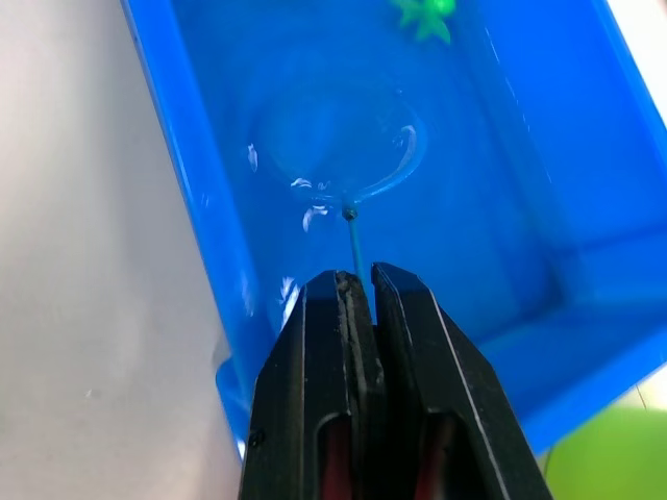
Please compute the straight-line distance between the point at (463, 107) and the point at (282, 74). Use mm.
97 millimetres.
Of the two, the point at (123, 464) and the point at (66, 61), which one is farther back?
The point at (66, 61).
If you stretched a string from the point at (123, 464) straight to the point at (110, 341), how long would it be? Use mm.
38 millimetres.
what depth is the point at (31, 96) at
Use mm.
149 millimetres.
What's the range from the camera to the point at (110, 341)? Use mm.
133 millimetres.
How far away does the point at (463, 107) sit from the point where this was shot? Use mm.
213 millimetres.
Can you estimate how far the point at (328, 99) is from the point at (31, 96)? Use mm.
114 millimetres.
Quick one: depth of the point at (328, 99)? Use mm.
180 millimetres.
